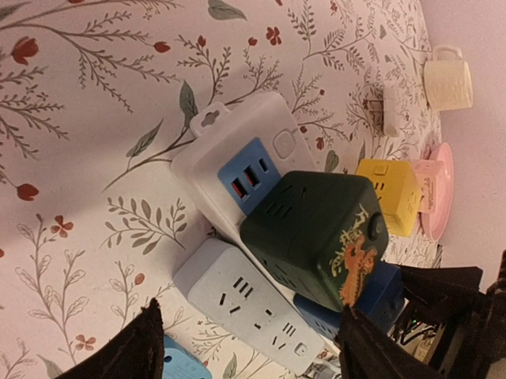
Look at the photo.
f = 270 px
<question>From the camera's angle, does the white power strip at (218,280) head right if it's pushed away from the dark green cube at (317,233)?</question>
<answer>no</answer>
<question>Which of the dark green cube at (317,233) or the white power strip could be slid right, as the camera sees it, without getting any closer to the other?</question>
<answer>the dark green cube</answer>
